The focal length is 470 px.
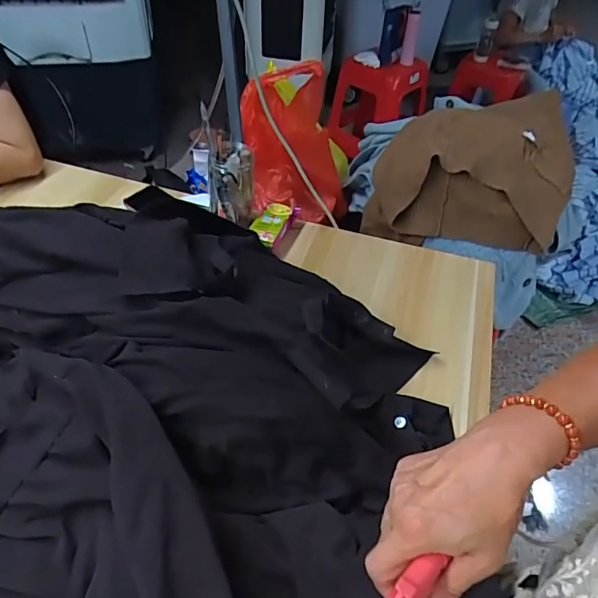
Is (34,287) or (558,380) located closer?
(558,380)

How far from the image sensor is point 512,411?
344 millimetres

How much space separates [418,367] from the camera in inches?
27.39

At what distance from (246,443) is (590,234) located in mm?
1809

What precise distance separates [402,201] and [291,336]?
50.3 centimetres

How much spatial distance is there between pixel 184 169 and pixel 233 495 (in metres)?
0.897

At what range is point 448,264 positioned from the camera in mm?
878

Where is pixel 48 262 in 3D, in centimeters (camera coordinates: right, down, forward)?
(-31.1, -4.5, 58.6)

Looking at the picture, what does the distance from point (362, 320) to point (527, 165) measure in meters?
0.497

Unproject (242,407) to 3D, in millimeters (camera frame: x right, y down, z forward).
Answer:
(-57, 109, 474)

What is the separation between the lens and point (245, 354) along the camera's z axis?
507mm

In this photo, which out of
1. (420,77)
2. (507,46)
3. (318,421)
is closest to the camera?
(318,421)

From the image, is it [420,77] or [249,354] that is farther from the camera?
[420,77]

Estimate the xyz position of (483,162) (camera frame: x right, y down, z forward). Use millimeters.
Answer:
(342, -253, 877)

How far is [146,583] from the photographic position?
36.1 centimetres

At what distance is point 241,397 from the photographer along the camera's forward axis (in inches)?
18.72

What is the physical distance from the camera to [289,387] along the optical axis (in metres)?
0.507

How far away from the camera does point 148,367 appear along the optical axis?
48.4cm

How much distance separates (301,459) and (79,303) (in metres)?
0.314

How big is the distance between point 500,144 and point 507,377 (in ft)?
3.039

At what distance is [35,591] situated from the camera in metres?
0.399

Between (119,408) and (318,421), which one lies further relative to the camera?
(318,421)

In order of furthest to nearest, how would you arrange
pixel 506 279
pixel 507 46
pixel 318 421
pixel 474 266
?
1. pixel 507 46
2. pixel 506 279
3. pixel 474 266
4. pixel 318 421
